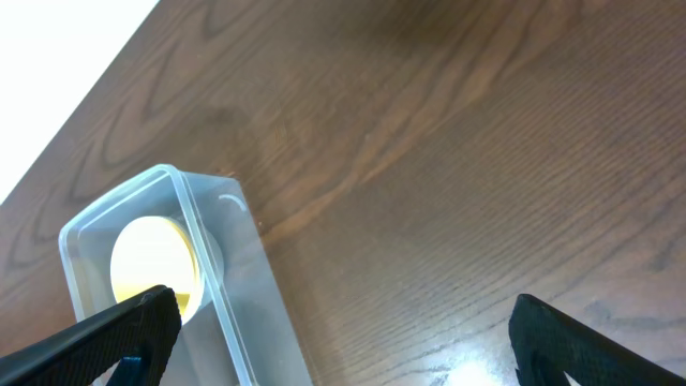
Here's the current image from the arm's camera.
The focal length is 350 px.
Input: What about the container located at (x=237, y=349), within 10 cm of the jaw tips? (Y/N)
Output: N
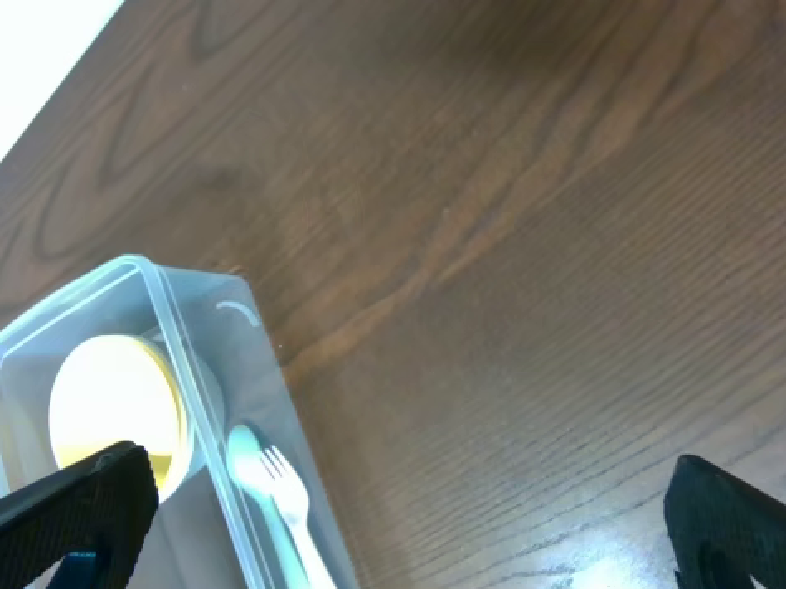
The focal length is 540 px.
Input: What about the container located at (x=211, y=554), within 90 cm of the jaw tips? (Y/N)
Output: Y
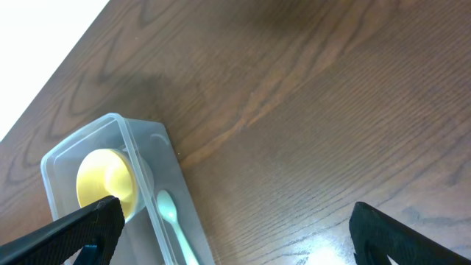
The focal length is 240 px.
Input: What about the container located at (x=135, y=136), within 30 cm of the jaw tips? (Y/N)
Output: Y
